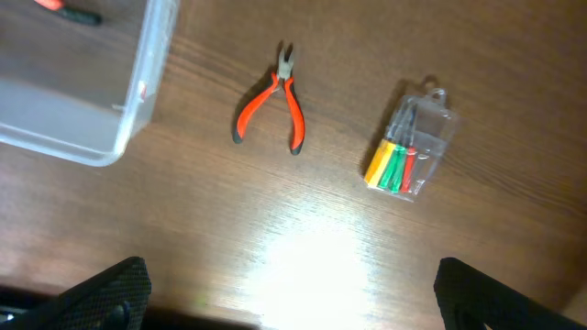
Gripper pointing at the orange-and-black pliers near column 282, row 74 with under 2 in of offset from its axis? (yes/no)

yes

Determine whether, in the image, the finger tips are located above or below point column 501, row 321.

above

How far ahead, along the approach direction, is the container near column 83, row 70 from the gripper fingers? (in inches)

about 8.9 in

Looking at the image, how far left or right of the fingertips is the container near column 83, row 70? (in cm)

20.4 cm left

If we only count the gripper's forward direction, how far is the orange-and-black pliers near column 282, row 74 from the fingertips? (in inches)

about 9.4 in

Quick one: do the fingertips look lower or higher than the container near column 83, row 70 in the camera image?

lower

